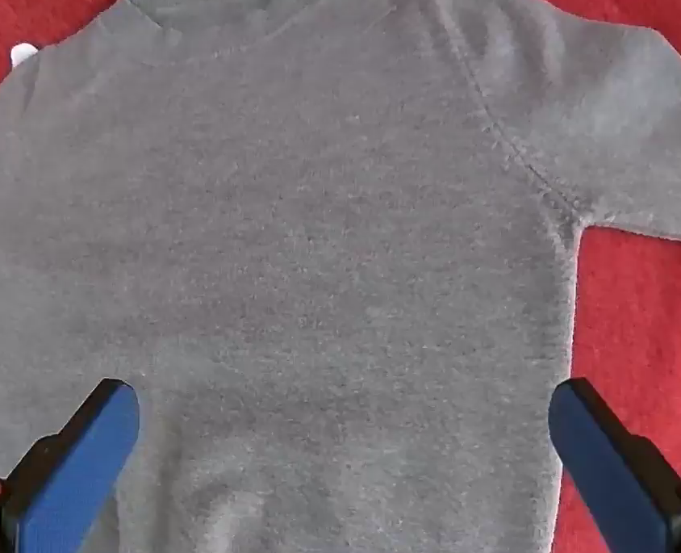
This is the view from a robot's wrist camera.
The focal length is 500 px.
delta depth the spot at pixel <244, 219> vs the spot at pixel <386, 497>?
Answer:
The spot at pixel <244, 219> is 4.8 cm farther back.
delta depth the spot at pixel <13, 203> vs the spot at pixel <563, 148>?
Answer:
The spot at pixel <13, 203> is 7.2 cm farther back.
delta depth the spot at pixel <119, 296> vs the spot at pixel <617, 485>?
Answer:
The spot at pixel <119, 296> is 17.8 cm farther back.
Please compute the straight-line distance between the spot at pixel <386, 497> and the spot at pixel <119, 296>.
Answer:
About 17.4 cm apart.
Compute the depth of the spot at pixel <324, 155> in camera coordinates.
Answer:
25.2 cm or so.
